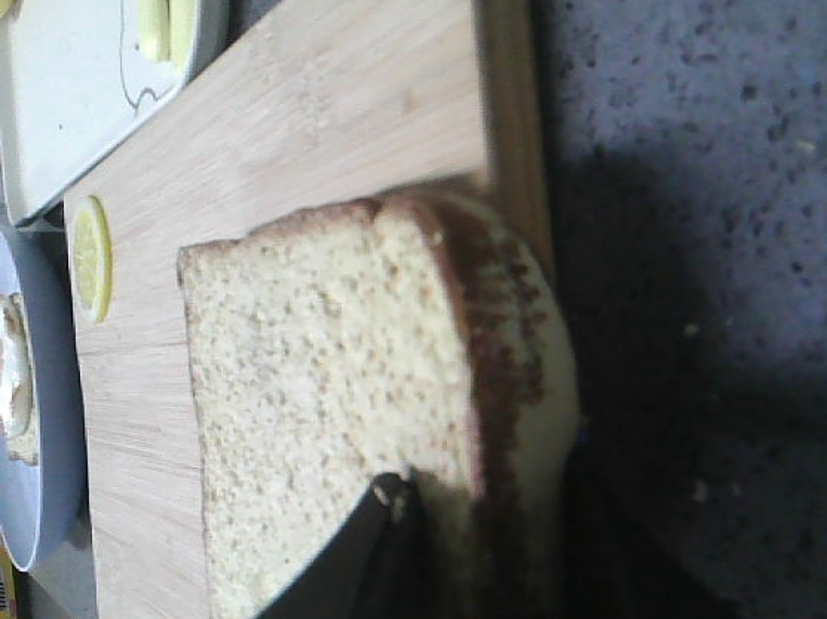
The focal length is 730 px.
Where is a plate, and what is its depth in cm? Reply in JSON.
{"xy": [40, 496], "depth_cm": 41.3}
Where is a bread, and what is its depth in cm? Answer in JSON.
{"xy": [371, 337], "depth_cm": 12.8}
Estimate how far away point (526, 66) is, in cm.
14.4
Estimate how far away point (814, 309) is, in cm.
11.1
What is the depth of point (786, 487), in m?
0.116
